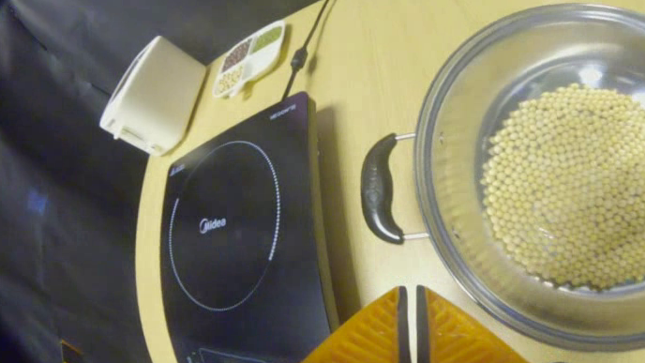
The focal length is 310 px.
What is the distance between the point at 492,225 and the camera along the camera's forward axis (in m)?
0.190

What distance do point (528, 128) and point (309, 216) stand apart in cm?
19.7

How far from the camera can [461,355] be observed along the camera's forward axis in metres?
0.079

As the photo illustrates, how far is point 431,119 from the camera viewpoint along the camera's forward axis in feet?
0.611

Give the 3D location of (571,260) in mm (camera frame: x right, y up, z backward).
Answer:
(167, -67, -149)

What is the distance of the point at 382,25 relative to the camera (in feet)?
1.172

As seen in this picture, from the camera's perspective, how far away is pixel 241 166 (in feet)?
1.008

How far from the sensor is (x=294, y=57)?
374mm

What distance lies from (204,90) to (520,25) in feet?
1.899

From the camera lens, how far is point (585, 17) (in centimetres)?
13.2

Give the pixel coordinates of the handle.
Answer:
(381, 188)

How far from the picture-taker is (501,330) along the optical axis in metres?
0.169

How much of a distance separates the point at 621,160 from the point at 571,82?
0.299ft

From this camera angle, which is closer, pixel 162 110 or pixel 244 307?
pixel 244 307

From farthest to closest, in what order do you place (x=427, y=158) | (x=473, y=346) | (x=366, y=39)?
(x=366, y=39) → (x=427, y=158) → (x=473, y=346)

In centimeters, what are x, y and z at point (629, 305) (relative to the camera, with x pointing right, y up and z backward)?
(19.3, -10.3, -10.4)

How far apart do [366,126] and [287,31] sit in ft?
1.075

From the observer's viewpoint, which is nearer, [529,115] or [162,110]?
[529,115]
